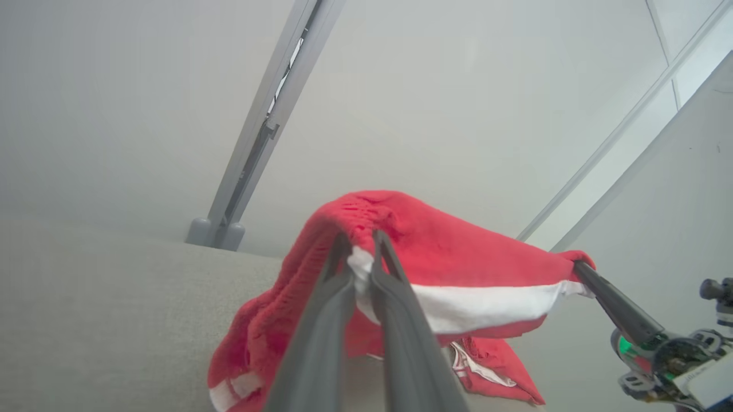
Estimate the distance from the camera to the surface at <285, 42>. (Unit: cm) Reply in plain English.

It's roughly 50.4 cm from the lens.

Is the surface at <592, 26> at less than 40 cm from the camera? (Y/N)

N

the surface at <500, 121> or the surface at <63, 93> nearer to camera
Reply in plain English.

It looks like the surface at <63, 93> is nearer.

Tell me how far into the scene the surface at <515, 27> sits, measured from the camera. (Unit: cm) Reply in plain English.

Somewhere near 65.3 cm.

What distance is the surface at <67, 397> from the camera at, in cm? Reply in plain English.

Depth: 17.8 cm.

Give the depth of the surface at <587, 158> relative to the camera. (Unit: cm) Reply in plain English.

That's 105.4 cm.

